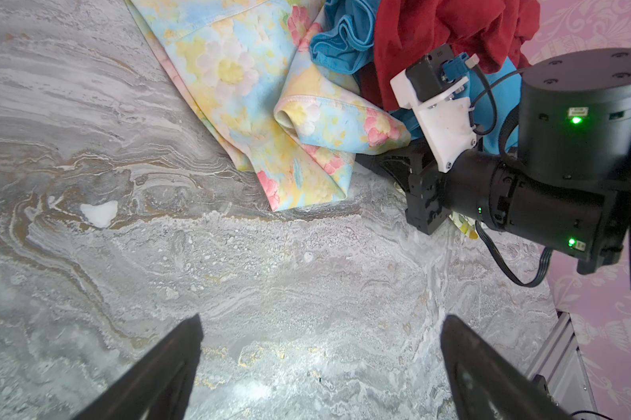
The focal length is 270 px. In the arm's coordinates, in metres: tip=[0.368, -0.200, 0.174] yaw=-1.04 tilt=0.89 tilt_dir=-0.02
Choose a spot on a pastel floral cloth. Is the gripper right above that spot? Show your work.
Pastel floral cloth: at (232, 68)
Spot straight below the gripper: (213, 287)
Offset right in the image ≈ -0.006 m (measured parallel to the ground, though from here the point appears right of the landing spot)
Offset up in the image ≈ 0.180 m
Image right, in the arm's axes = (cos(yaw), sin(yaw)) = (cos(-1.04), sin(-1.04)) = (0.506, -0.862)
Image up, in the arm's axes = (-sin(yaw), cos(yaw)) = (0.862, 0.506)
Move = offset right × image right + offset up × image up = -0.006 × (0.506, -0.862) + 0.180 × (0.862, 0.506) = (0.152, 0.096) m
New position = tip + move = (0.368, -0.200) + (0.152, 0.096) = (0.520, -0.104) m
Distance to move = √(0.152² + 0.096²) = 0.180 m
Lined up (within 0.02 m)? 0.180 ≥ 0.02, so no
